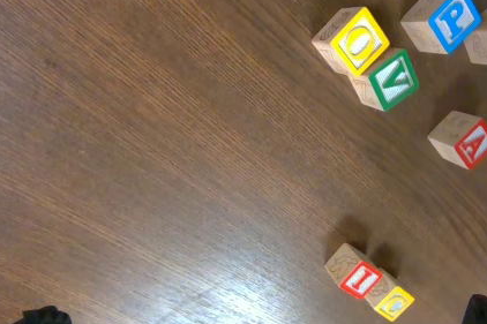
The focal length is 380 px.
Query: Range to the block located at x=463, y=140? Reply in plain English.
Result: Relative to the camera, the block located at x=463, y=140 sits at a depth of 27.8 centimetres.
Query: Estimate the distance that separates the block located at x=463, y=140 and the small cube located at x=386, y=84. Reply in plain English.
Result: The direct distance between the block located at x=463, y=140 and the small cube located at x=386, y=84 works out to 8.3 centimetres.
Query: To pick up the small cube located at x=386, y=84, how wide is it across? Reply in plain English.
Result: To grasp the small cube located at x=386, y=84, the gripper must open about 4.0 centimetres.
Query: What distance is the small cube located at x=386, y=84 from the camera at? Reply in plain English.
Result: The distance from the camera to the small cube located at x=386, y=84 is 24.6 centimetres.
